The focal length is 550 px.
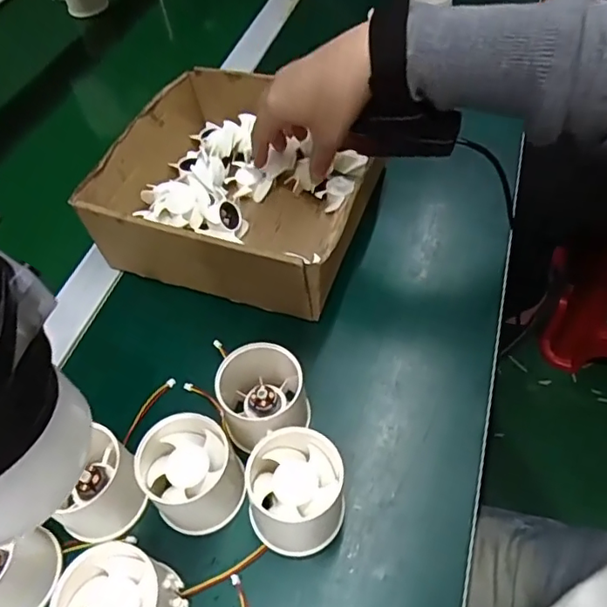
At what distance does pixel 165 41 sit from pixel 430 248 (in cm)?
116.2

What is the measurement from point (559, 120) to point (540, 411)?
0.935 meters

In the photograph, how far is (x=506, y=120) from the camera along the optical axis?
35.0 cm

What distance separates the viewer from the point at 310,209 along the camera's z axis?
1.605 ft

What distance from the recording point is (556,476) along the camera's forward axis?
1101mm

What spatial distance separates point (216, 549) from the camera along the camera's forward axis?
0.319 m

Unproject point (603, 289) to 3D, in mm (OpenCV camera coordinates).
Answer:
(628, -30, 1160)

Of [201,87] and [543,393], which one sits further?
[543,393]

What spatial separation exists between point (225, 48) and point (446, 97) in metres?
1.310

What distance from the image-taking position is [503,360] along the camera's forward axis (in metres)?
1.204

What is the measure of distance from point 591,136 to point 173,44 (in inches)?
49.08

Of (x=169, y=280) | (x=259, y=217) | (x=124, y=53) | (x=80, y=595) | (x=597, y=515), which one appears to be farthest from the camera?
(x=124, y=53)

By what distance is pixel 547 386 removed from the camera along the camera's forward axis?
116.9 centimetres

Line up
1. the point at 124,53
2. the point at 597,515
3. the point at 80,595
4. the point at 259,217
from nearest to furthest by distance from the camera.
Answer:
the point at 80,595 < the point at 259,217 < the point at 597,515 < the point at 124,53

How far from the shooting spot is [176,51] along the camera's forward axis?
1375 mm

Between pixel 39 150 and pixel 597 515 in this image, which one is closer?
pixel 597 515

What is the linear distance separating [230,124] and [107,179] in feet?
0.415

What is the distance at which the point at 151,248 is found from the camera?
405 millimetres

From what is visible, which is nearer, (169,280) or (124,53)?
(169,280)

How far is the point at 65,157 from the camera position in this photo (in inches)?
56.53

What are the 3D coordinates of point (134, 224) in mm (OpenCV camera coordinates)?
(-118, -55, 388)

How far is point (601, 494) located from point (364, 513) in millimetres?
950

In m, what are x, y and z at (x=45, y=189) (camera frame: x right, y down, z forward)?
(-0.677, -0.299, 1.457)
